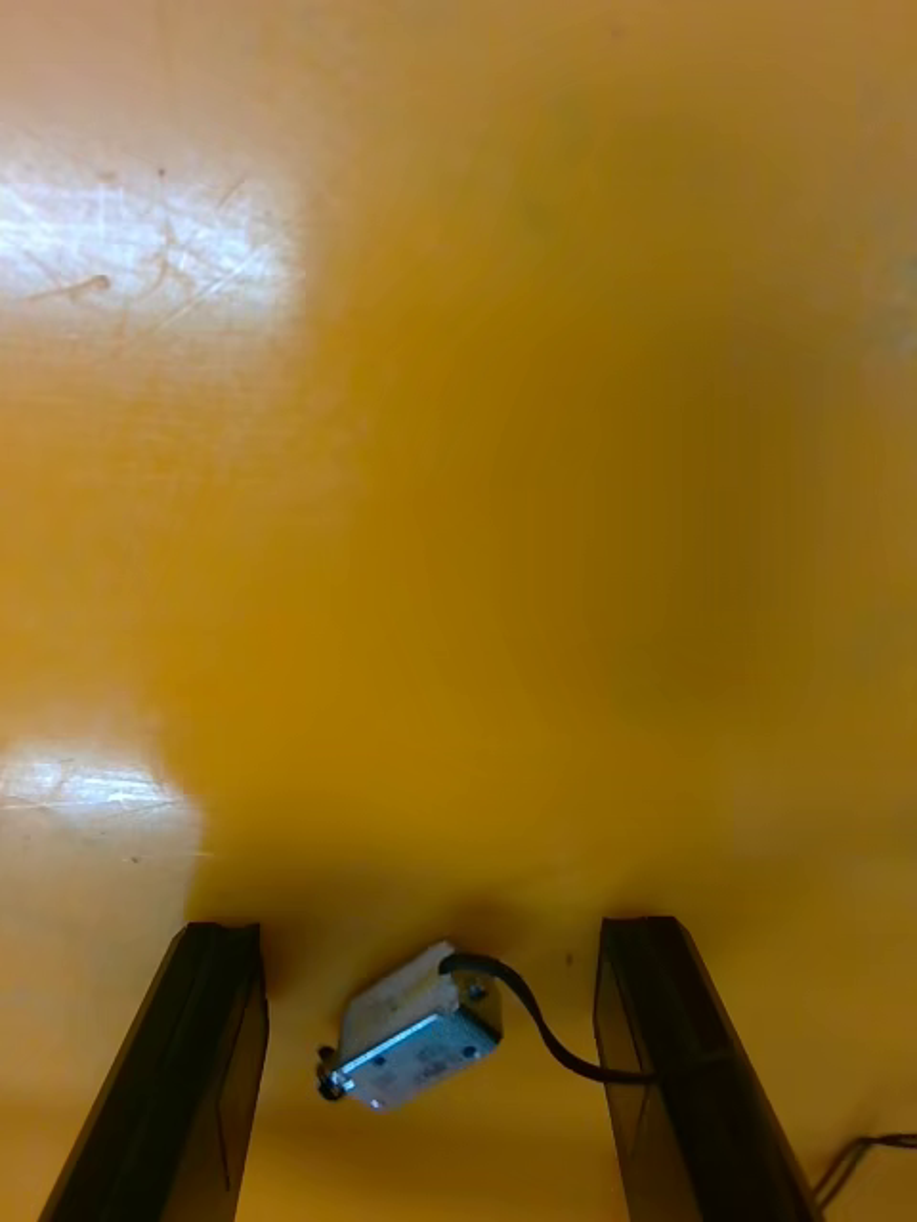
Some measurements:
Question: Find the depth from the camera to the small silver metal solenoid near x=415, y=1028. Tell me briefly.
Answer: That's 92 millimeters.

